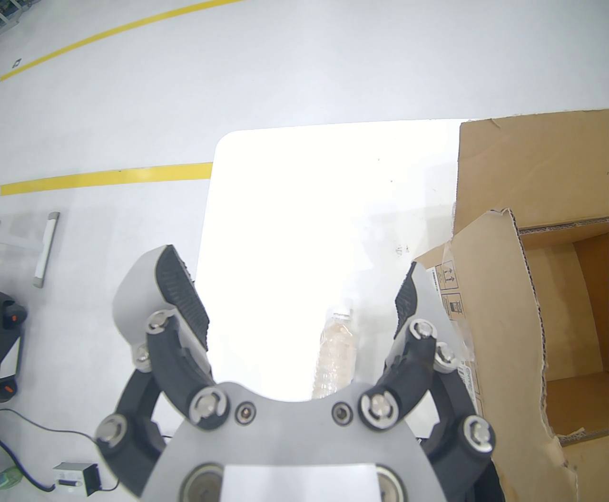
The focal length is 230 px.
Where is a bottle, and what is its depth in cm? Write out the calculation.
Location: (336, 351)
Edge pixels: (318, 351), (356, 357)
Size in pixels = sqrt((356 - 318)**2 + (357 - 351)**2) = 38 px
Actual size ~ 6.6 cm
Depth = focal length * actual size / size in pixels = 230 * 6.6 / 38 = 39.9 cm
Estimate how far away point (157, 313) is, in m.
0.091
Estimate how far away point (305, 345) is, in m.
0.413
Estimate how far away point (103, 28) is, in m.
1.717
